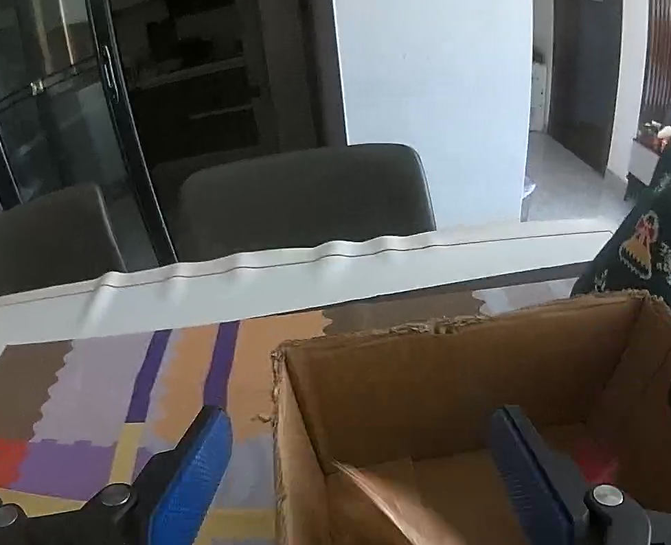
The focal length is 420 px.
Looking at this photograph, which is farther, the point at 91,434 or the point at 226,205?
the point at 226,205

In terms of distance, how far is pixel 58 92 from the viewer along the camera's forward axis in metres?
1.215

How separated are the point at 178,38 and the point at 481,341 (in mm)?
3554

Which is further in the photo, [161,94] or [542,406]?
[161,94]

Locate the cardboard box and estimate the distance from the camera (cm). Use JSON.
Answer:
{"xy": [435, 370], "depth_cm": 23.2}

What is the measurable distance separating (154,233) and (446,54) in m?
1.220

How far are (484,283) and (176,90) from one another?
321.4 cm

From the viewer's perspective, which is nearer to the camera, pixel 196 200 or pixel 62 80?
pixel 196 200

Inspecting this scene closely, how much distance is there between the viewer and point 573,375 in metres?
0.250

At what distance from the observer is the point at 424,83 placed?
1.166 meters

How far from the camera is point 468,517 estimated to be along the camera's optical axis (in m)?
0.253

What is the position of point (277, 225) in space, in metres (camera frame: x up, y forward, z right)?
(0.069, 0.609, -0.084)

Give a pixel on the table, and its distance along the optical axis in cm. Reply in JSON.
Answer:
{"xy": [43, 308], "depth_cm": 56.1}

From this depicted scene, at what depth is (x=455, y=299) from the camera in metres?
0.466

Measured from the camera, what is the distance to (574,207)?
2.101 m

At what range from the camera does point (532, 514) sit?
8.0 cm

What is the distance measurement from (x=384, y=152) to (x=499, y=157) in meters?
0.886

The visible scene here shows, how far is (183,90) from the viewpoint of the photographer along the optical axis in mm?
2962

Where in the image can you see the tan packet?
(407, 528)

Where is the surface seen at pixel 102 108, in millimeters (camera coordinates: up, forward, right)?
(600, 1278, -843)
